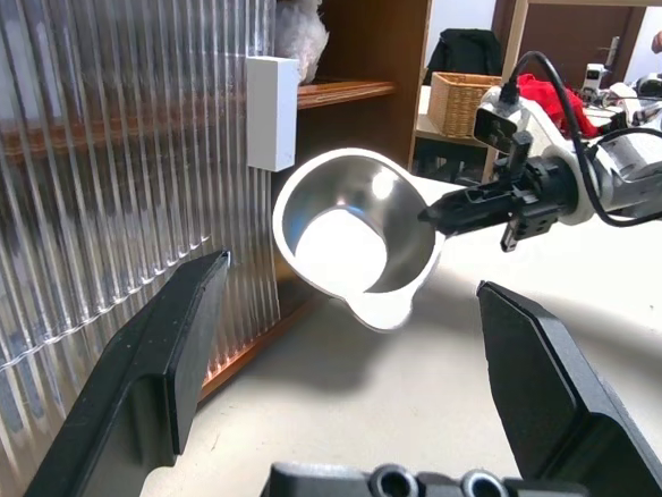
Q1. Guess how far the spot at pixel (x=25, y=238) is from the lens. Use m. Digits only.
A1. 0.156

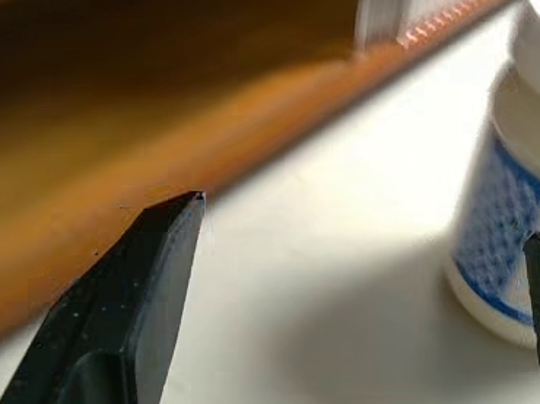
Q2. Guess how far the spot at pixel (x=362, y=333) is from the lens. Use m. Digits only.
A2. 0.179

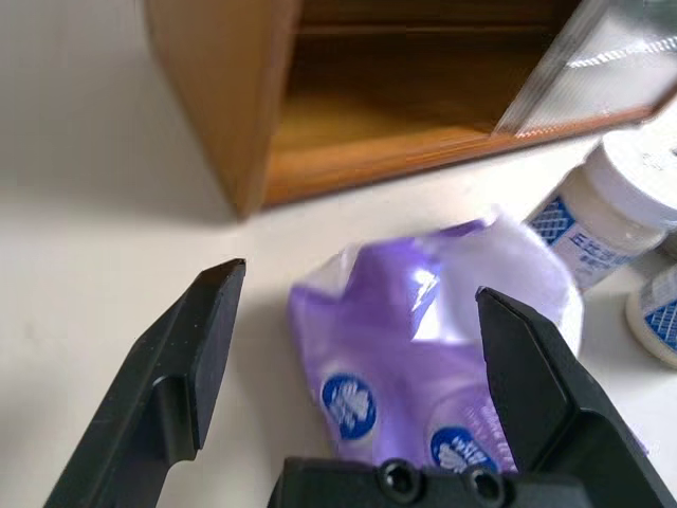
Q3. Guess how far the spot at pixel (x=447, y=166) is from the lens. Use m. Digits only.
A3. 0.292

